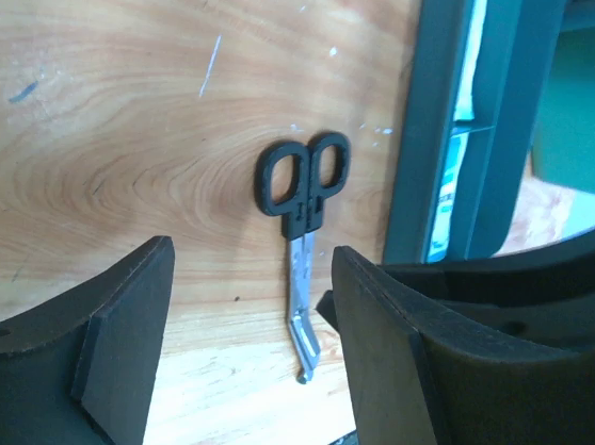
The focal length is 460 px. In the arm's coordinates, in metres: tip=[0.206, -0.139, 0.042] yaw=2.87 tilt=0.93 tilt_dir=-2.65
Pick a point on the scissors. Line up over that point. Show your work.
Scissors: at (299, 208)
Going straight down, the gripper lands at: (184, 222)
Error right in the picture ≈ 0.062 m
Error up in the picture ≈ -0.007 m (as if seen from straight overhead; perspective puts the point's pixel above the landing spot)
Picture right, in the arm's axes = (cos(yaw), sin(yaw)) = (cos(2.87), sin(2.87)) = (-0.963, 0.268)
Picture up, in the arm's axes = (-sin(yaw), cos(yaw)) = (-0.268, -0.963)
Move = error right × picture right + error up × picture up = 0.062 × (-0.963, 0.268) + (-0.007) × (-0.268, -0.963) = (-0.058, 0.023) m
Target = tip + move = (0.206, -0.139) + (-0.058, 0.023) = (0.148, -0.116) m
Length of the move = √((-0.058)² + 0.023²) = 0.062 m
Lined up already (within 0.02 m)? 0.062 ≥ 0.02, so no
